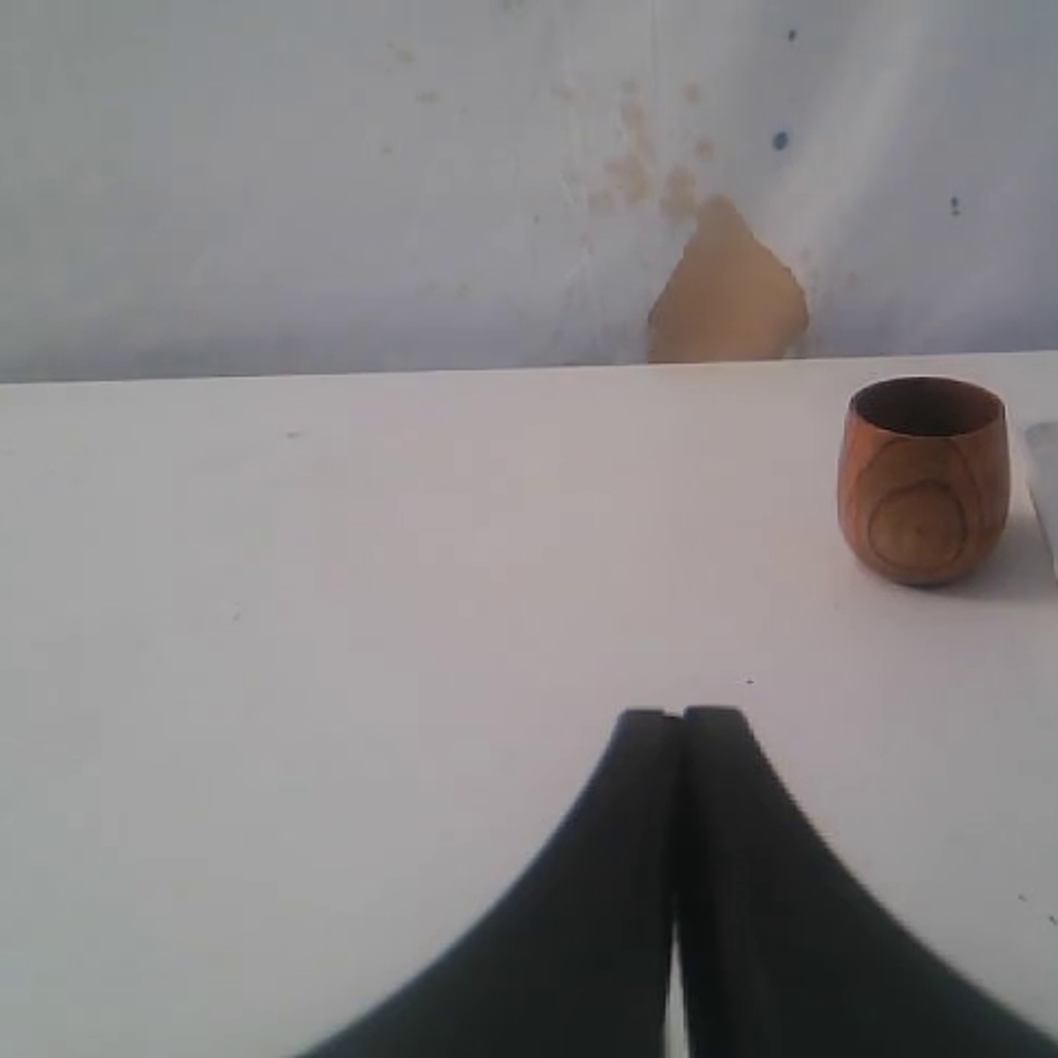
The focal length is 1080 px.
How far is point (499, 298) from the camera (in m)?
0.75
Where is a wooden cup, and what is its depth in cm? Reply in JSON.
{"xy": [922, 468], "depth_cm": 45.1}
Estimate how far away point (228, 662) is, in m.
0.45
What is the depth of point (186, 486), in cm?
60.2
